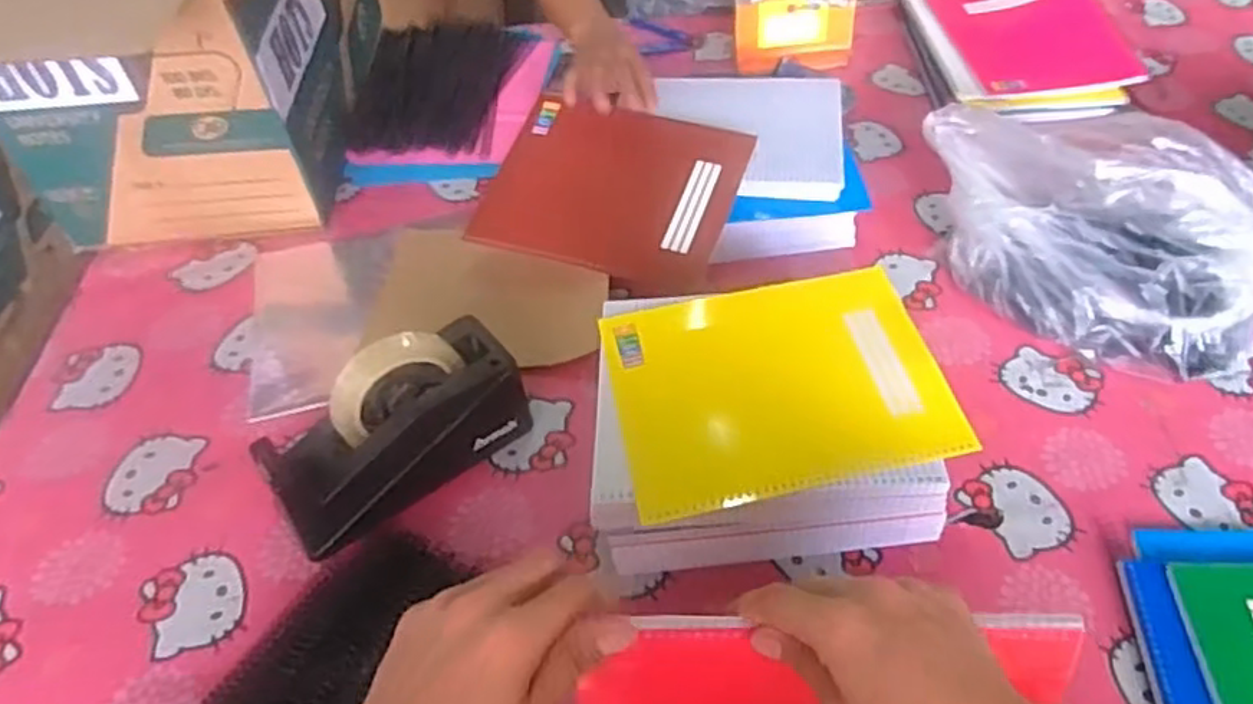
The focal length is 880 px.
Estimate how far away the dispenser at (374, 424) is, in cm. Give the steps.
Edges: (276, 496), (509, 351)
True size ≈ 22.1 cm
Size in pixels = √((509 − 276)² + (496 − 351)²) = 274 px
Depth = focal length × true size ÷ size in pixels = 880 × 22.1 ÷ 274 = 71.0 cm
